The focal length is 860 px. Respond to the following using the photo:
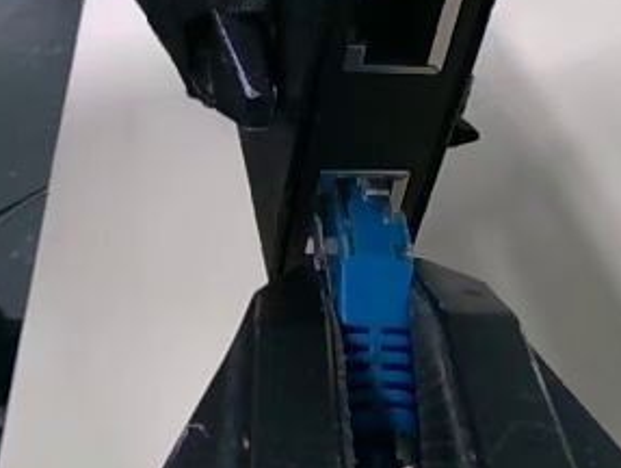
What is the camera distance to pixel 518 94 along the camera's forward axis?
0.282m

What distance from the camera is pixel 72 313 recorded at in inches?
11.07

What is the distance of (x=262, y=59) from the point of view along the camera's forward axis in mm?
100

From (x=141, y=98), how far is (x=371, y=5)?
27.2cm

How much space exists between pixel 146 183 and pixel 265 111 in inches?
8.68

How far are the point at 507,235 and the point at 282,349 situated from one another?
0.592 ft

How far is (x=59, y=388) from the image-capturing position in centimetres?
26.1

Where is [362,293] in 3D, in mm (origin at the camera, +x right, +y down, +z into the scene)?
(5, 6, 89)

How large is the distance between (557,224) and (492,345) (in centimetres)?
17.7

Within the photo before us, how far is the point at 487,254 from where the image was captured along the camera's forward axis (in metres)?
0.243

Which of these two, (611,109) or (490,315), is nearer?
(490,315)

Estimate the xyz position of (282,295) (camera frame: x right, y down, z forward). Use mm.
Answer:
(-3, 6, 86)

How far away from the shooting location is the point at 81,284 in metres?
0.289

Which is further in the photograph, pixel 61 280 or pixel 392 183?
pixel 61 280

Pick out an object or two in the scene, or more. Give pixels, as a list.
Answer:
- blue Ethernet cable (373, 321)

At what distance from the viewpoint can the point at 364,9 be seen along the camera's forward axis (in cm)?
9.2

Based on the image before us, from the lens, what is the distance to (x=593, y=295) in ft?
0.739

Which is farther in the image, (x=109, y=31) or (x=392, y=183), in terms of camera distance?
(x=109, y=31)
